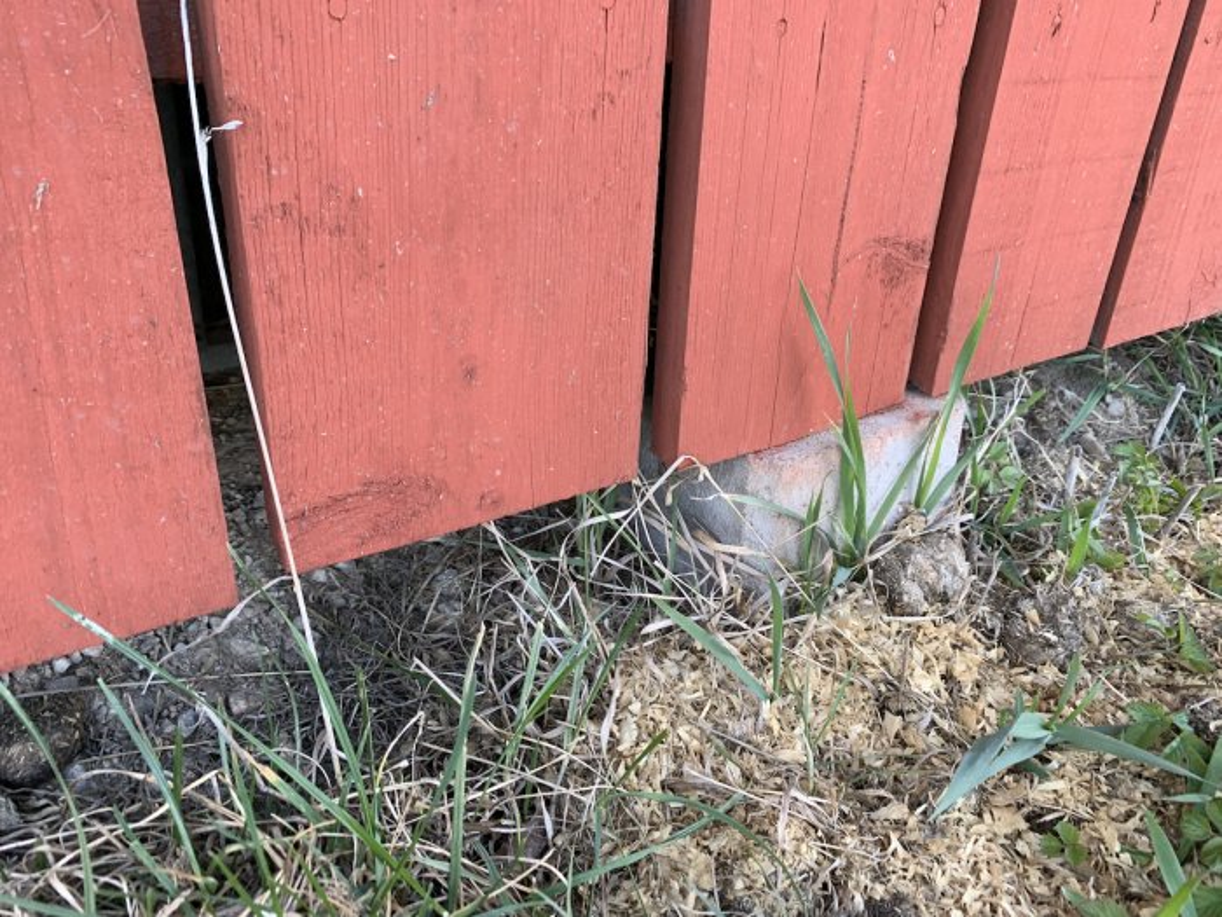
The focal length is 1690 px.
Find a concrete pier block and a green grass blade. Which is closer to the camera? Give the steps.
Concrete pier block: at (802, 479), depth ≈ 78.6 cm
Green grass blade: at (461, 779), depth ≈ 64.1 cm
Comparison: 64.1 < 78.6
Closer: green grass blade
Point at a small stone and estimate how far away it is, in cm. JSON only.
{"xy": [922, 573], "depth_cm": 79.1}
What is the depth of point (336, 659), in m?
0.729
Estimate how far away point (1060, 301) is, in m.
0.844
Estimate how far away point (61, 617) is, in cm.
64.3
